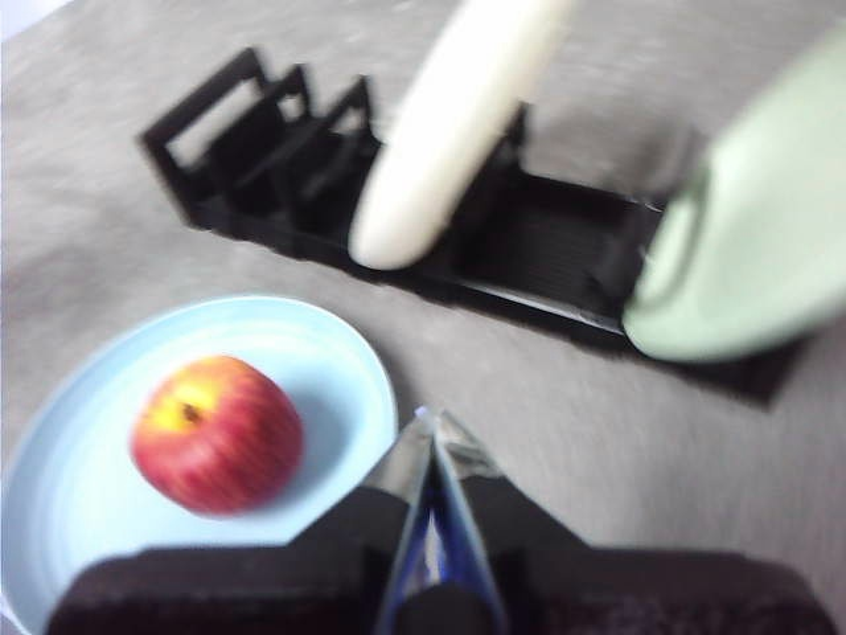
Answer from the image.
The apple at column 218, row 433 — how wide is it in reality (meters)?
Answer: 0.072 meters
